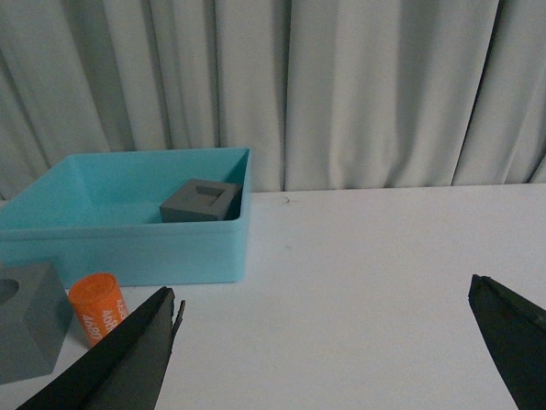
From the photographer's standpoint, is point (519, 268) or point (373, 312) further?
point (519, 268)

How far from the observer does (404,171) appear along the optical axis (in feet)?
2.242

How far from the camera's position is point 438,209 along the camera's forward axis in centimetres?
63.0

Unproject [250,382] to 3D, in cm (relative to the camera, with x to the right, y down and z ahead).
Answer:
(-2.2, 17.7, 36.2)

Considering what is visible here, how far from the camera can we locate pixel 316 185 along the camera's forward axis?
696 mm

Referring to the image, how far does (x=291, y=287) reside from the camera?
0.476 m

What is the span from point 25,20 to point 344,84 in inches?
18.80

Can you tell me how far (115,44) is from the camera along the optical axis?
1.757 feet

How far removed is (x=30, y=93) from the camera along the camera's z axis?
0.582 meters

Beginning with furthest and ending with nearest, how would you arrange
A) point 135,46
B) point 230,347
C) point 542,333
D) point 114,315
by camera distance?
point 135,46 → point 230,347 → point 114,315 → point 542,333

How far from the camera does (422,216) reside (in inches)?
24.09

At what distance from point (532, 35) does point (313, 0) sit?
32.8 cm

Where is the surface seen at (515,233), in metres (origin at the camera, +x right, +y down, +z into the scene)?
(0.379, 0.045, 0.562)

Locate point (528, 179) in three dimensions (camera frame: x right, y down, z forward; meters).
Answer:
(0.499, -0.050, 0.702)

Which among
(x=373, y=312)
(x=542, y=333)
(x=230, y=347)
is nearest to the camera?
(x=542, y=333)

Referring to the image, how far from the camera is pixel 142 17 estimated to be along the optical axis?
53.1 centimetres

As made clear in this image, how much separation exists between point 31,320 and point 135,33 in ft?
1.343

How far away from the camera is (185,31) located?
1.727 feet

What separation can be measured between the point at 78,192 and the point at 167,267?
287 mm

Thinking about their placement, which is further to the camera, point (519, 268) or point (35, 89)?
point (35, 89)

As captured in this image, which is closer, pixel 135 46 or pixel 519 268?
pixel 519 268

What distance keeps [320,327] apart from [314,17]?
41.9 centimetres

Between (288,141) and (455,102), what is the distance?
28.3 centimetres
